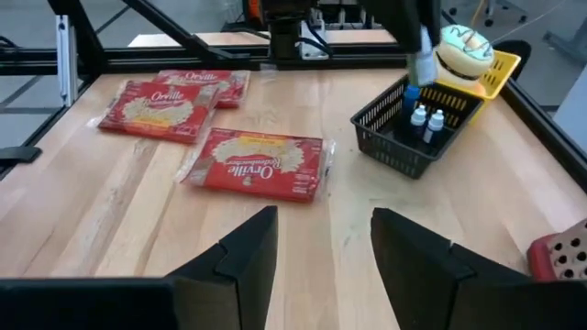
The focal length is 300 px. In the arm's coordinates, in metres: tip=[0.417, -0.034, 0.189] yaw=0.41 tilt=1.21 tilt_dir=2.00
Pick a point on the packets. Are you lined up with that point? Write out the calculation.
Packets: at (260, 164)
Where the gripper would land if lowered vertically: below the image
Error right in the image ≈ -0.058 m
Error up in the image ≈ 0.204 m
Image right, in the arm's axes = (cos(yaw), sin(yaw)) = (cos(0.41), sin(0.41)) = (0.917, 0.399)
Image up, in the arm's axes = (-sin(yaw), cos(yaw)) = (-0.399, 0.917)
Move = error right × image right + error up × image up = -0.058 × (0.917, 0.399) + 0.204 × (-0.399, 0.917) = (-0.135, 0.164) m
New position = tip + move = (0.417, -0.034) + (-0.135, 0.164) = (0.282, 0.130) m
Distance to move = √((-0.135)² + 0.164²) = 0.212 m
Lined up (within 0.02 m)? 0.212 ≥ 0.02, so no
